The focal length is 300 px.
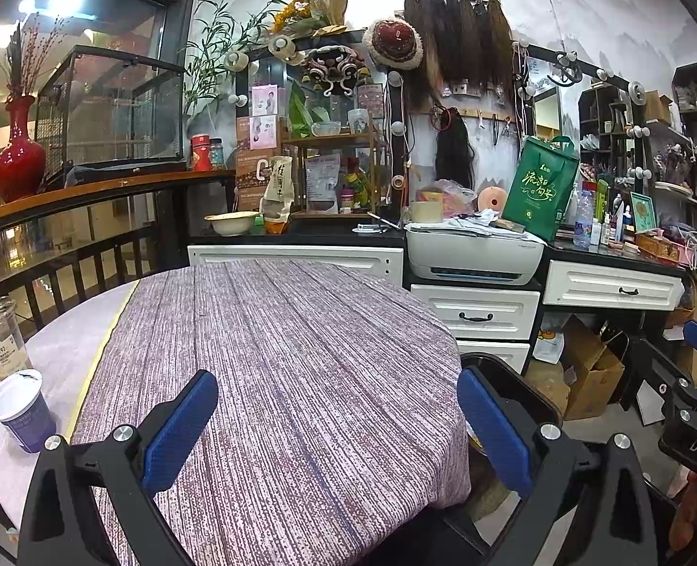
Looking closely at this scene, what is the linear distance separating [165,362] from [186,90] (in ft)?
4.895

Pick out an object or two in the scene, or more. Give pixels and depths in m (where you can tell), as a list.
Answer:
- striped purple tablecloth (288,372): 0.328 m
- round table (70,342)
- lidded purple paper cup (22,408)

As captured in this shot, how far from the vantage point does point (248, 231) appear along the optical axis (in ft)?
3.328

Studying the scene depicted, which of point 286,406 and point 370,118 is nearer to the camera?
point 286,406

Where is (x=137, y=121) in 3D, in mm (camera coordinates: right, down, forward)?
(-1088, -852, 1081)

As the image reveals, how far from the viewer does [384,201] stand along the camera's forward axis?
116.2cm

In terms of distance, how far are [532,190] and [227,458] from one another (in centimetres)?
105.1

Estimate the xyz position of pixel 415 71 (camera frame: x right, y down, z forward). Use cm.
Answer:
(27.9, -85.6, 96.3)

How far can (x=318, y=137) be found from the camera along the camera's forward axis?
3.158 feet

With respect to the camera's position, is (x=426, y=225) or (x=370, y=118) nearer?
(x=426, y=225)

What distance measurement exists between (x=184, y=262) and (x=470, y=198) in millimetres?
1441

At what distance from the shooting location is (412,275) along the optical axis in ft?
2.950

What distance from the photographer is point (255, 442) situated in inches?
8.88

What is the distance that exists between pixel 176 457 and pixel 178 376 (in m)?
0.289

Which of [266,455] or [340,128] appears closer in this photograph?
[266,455]

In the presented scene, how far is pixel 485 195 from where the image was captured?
1.073m

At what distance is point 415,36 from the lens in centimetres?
82.4

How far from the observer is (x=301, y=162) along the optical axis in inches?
43.39
